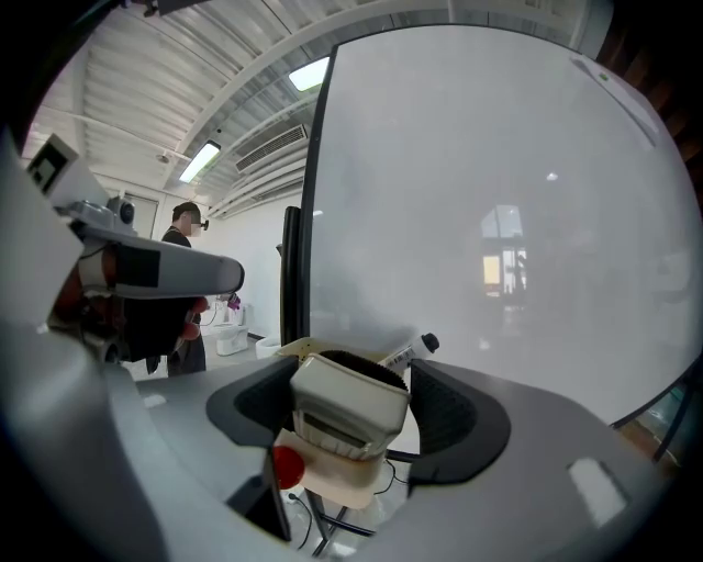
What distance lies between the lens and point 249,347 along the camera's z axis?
2260mm

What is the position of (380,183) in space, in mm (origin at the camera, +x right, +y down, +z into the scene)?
(29, -106, 170)

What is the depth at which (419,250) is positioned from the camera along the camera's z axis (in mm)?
156

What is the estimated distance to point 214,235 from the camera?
2.989 m

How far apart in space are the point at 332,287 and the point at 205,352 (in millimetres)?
3132

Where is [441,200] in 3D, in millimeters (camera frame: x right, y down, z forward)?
(87, -79, 148)

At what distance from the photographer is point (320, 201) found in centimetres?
19.5

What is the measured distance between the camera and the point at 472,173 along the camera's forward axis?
0.134 metres

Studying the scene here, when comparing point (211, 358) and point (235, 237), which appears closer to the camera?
point (211, 358)

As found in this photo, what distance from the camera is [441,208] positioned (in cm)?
14.8

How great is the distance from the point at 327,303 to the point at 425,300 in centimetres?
10.6

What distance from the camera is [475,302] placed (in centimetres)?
13.5

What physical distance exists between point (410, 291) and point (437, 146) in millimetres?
167

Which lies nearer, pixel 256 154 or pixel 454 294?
pixel 454 294

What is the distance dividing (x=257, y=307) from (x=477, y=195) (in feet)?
9.977

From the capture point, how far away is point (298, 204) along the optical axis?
230.3 cm

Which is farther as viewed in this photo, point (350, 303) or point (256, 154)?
point (256, 154)

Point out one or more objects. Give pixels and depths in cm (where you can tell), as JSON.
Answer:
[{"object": "eraser", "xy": [349, 412]}, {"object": "glossy whiteboard", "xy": [494, 221], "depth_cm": 12.8}, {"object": "cardboard tray", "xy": [334, 484]}]
